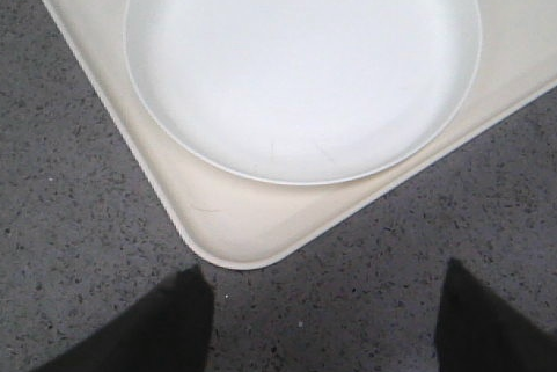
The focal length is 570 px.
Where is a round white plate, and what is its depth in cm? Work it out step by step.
Pixel: (305, 57)
Endpoints: (126, 57), (477, 57)
Apparent size = 477 − 126 = 351 px
Real size ≈ 18.1 cm
Distance from the camera = focal length × real size / apparent size = 570 × 18.1 / 351 = 29.4 cm
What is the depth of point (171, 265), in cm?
26.8
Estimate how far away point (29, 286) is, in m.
0.263
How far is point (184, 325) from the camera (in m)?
0.105
